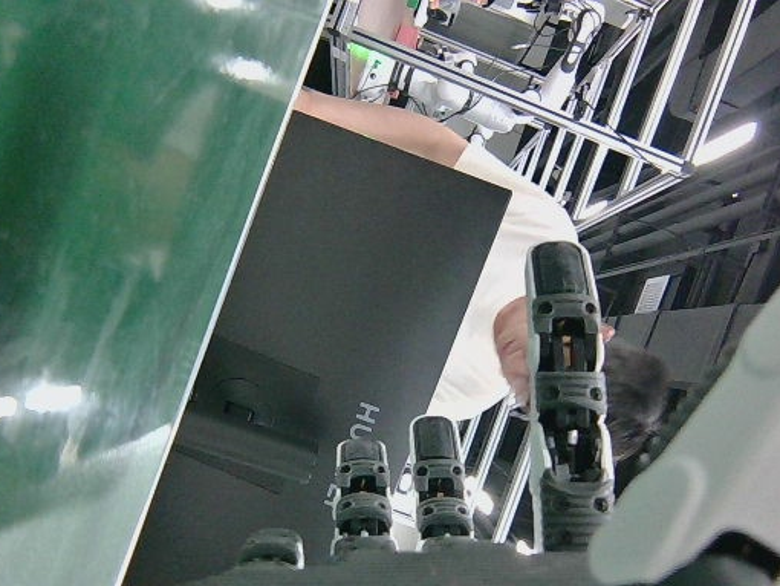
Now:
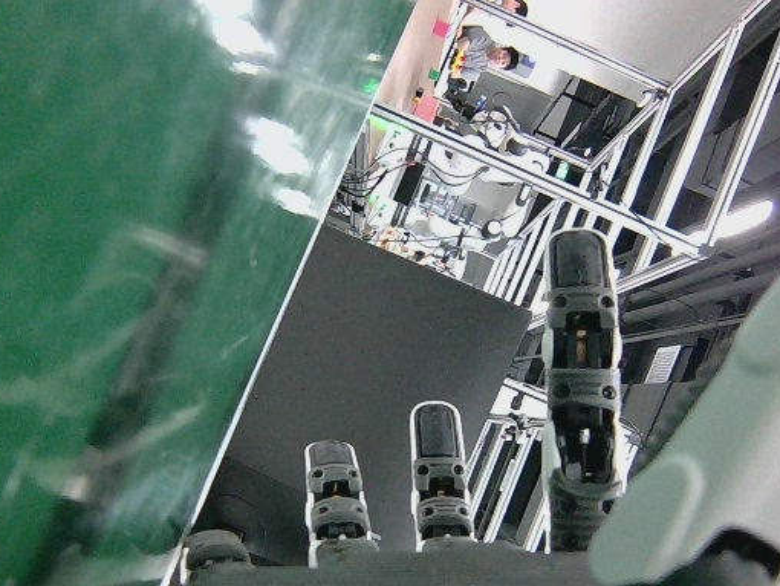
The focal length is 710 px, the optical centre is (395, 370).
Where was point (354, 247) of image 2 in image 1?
[337, 138]
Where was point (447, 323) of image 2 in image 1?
[433, 205]
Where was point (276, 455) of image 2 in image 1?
[279, 338]
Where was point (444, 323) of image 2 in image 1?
[430, 205]
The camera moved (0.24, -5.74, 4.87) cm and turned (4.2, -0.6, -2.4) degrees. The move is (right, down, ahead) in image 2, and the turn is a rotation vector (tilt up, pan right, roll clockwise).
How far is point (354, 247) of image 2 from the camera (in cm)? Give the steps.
In image 1: (337, 138)
Lens distortion: small
Corrected for the turn = (337, 138) rotated by (-4.2, 0.6, 2.4) degrees = (354, 192)
Parallax in y = 192 − 247 = -55 px
Pixels from centre = 192 − 370 = -178 px
Depth = (focal length × move down − pixels from centre × move ahead) / parallax = (710 × (-5.74) − (-178) × 4.87) / (-55) = (-4075.4 − (-866.86)) / (-55) = -3208.54 / (-55) = 58.3 cm
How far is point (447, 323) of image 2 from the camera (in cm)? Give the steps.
In image 1: (433, 205)
Lens distortion: small
Corrected for the turn = (433, 205) rotated by (-4.2, 0.6, 2.4) degrees = (446, 261)
Parallax in y = 261 − 323 = -62 px
Pixels from centre = 261 − 370 = -109 px
Depth = (focal length × move down − pixels from centre × move ahead) / parallax = (710 × (-5.74) − (-109) × 4.87) / (-62) = (-4075.4 − (-530.83)) / (-62) = -3544.57 / (-62) = 57.2 cm
